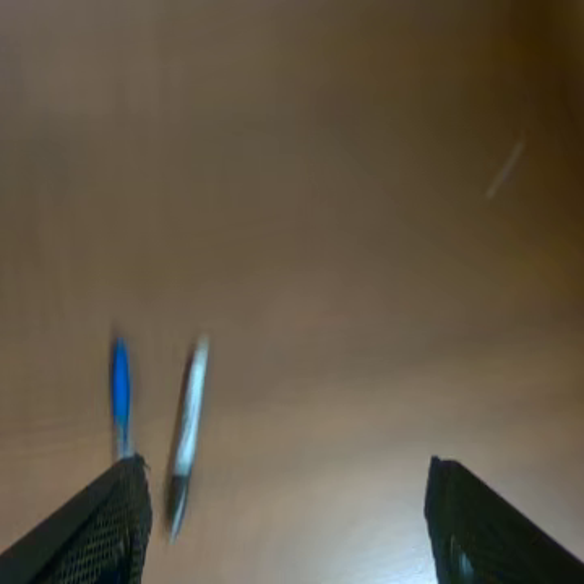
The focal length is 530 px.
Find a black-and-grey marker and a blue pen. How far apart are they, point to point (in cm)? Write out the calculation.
Black-and-grey marker: at (200, 357), depth ≈ 41.6 cm
Blue pen: at (120, 359), depth ≈ 40.6 cm
Gap in the image plane ≈ 6.0 cm
Depth gap = 41.6 - 40.6 = 1.0 cm
Distance = √(gap in the image plane² + depth gap²) = √(6.0² + 1.0²) = 6.1 cm
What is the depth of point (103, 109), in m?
0.46
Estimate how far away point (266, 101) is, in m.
0.49
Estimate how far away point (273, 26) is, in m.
0.51
